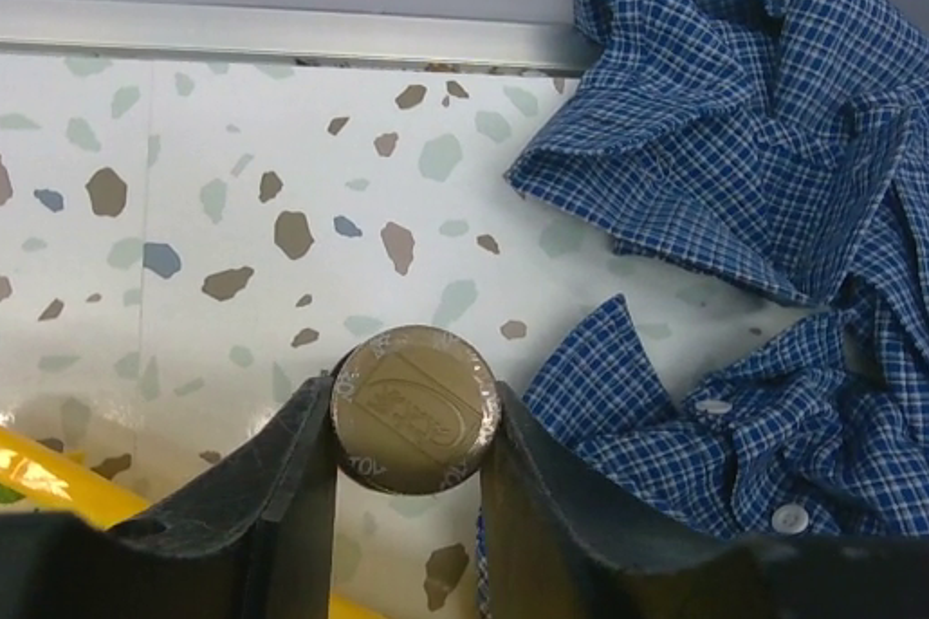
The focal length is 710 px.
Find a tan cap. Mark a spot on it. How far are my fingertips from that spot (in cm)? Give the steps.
Where the fingertips would meet: pixel (409, 398), depth ≈ 14.9 cm
Tan cap: pixel (415, 408), depth ≈ 11.9 cm
Forward = object depth - fingertip depth = 11.9 - 14.9 = -3.0 cm
Right of the fingertips ≈ 0.1 cm
Down from the fingertips ≈ -0.2 cm
Straight-line distance = √(forward² + right² + down²) = √((-3.0)² + 0.1² + (-0.2)²) = 3.0 cm
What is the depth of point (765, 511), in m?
0.24
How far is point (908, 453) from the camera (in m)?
0.24
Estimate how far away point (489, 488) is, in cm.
13.2
